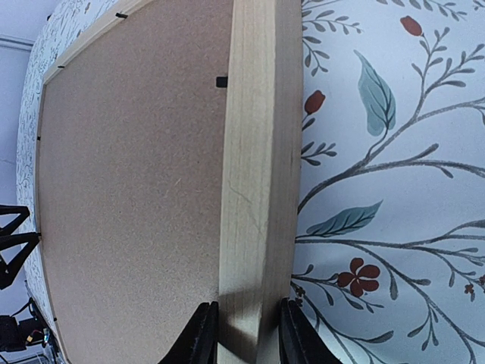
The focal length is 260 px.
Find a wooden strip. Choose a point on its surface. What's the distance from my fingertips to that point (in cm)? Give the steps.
Where the fingertips would meet: pixel (247, 312), depth ~ 9.3 cm
Wooden strip: pixel (265, 90), depth ~ 8.0 cm
Forward = object depth - fingertip depth = 8.0 - 9.3 = -1.3 cm
Right of the fingertips ~ 0.6 cm
Down from the fingertips ~ -8.1 cm
Distance = sqrt(forward**2 + right**2 + down**2) = sqrt((-1.3)**2 + 0.6**2 + (-8.1)**2) = 8.2 cm
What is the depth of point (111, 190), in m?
0.157
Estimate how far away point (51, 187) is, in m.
0.236
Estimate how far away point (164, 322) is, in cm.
13.4
